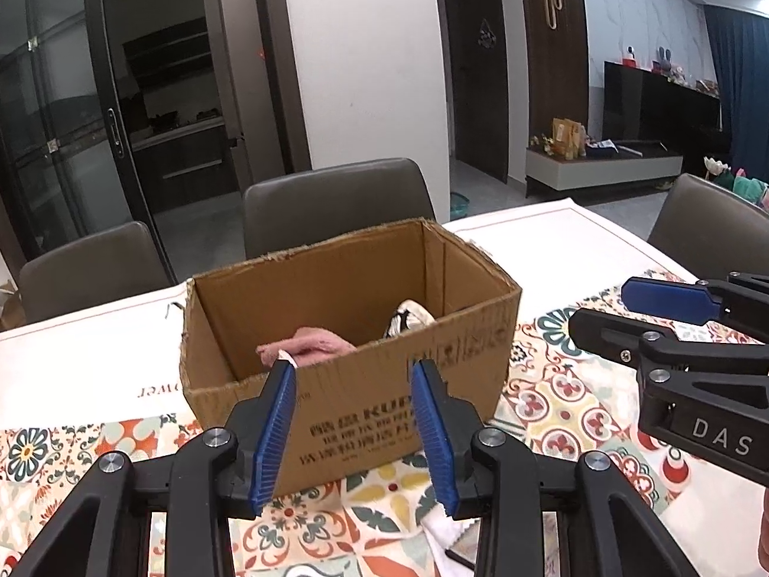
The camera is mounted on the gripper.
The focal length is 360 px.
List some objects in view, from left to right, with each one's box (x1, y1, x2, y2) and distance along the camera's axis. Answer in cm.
gray leather chair: [19, 222, 170, 323], 60.1 cm
brown cardboard box: [180, 220, 521, 495], 23.1 cm
gray leather chair: [244, 158, 434, 258], 67.6 cm
pink cloth: [257, 327, 356, 368], 31.8 cm
brown cardboard box: [551, 118, 586, 160], 205.8 cm

